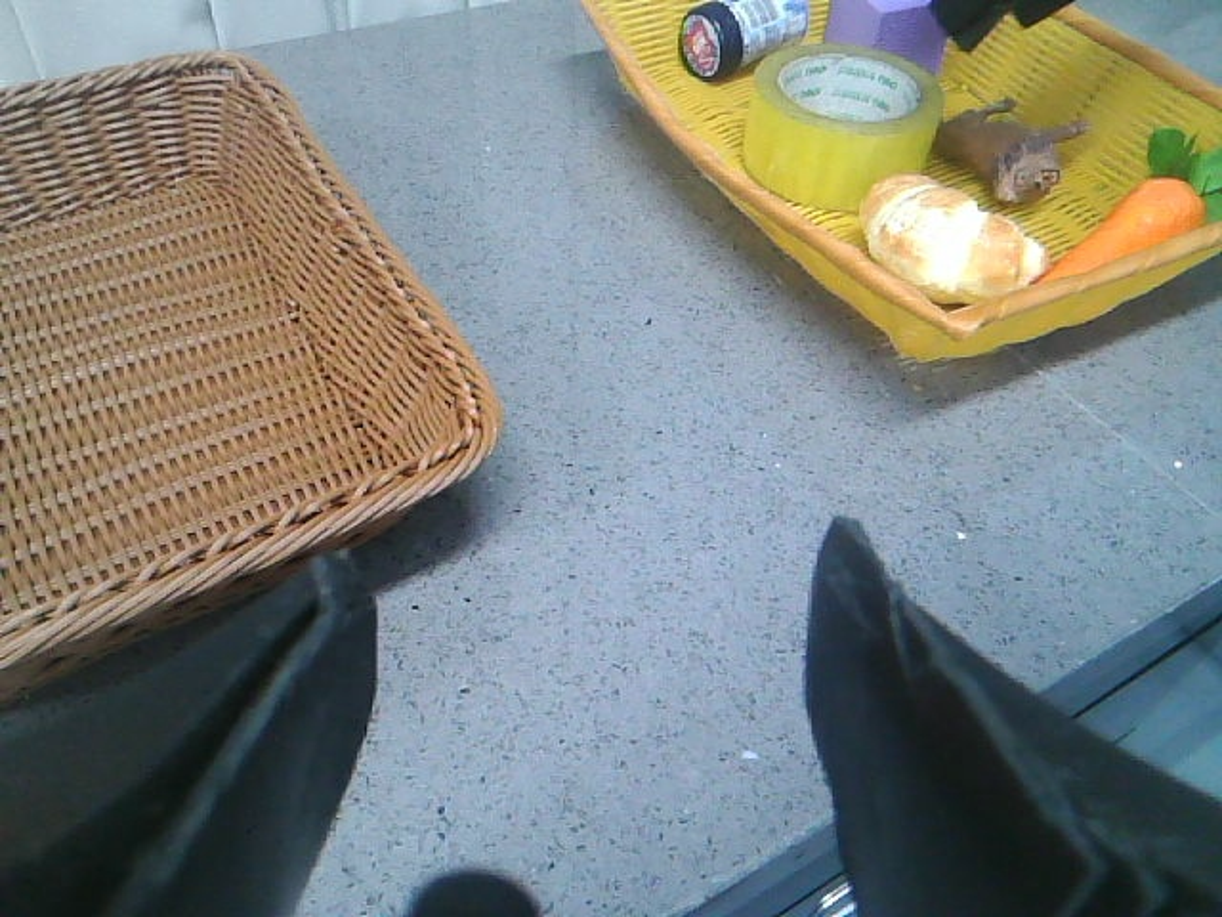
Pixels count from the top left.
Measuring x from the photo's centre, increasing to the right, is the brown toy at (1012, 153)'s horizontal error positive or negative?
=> positive
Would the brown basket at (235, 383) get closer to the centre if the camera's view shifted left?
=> yes
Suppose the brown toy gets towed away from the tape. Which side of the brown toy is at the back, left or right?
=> left
